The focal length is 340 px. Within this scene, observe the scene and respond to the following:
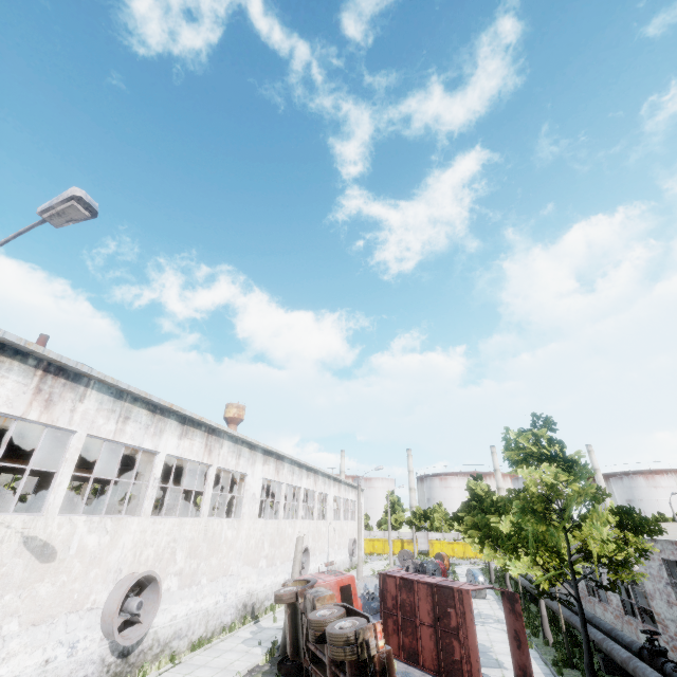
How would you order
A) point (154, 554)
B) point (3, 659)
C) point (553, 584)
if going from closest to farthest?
1. point (3, 659)
2. point (553, 584)
3. point (154, 554)

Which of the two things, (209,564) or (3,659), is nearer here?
(3,659)

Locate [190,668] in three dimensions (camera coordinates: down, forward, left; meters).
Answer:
(13.51, 13.88, 6.05)

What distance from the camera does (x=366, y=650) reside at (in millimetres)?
9242

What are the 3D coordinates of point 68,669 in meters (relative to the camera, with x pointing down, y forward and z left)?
(10.55, 10.80, 8.63)

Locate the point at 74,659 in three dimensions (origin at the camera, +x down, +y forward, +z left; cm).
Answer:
(1045, 1102, 859)

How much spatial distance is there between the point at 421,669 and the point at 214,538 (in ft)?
37.3

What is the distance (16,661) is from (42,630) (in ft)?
2.47

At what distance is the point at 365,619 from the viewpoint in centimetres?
1037

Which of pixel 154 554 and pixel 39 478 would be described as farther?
pixel 39 478

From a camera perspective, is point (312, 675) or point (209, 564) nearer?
point (312, 675)

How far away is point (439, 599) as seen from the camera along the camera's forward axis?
564 inches

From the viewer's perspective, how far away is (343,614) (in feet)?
36.7

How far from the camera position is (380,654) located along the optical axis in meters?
9.62

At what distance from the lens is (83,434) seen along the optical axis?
12.1m

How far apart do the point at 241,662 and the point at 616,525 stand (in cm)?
1641

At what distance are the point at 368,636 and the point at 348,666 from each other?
1.03 metres

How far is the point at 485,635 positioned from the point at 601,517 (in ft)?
37.9

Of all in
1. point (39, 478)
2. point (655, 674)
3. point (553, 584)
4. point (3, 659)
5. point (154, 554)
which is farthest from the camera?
point (39, 478)

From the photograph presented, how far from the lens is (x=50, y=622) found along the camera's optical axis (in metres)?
10.5

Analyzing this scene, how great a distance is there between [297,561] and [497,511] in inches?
502

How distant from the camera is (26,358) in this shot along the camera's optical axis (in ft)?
34.9

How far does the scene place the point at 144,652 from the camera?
531 inches
